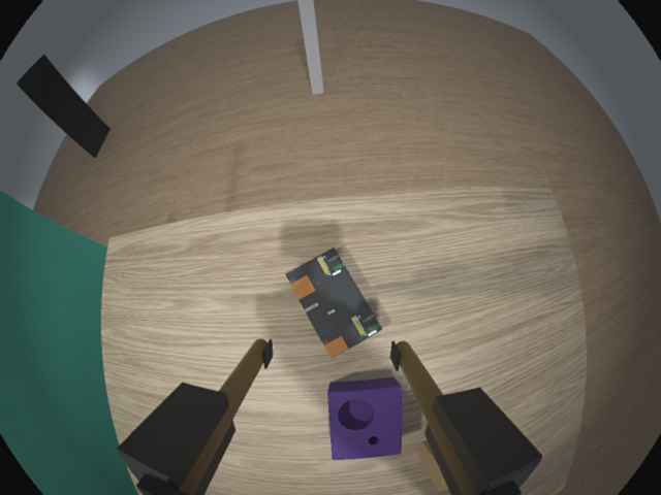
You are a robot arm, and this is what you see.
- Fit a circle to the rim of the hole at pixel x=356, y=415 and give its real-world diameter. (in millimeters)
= 34
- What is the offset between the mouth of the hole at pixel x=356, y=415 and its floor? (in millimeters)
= 14
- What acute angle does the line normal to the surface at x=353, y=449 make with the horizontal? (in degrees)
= 90
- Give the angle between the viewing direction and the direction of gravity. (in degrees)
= 18
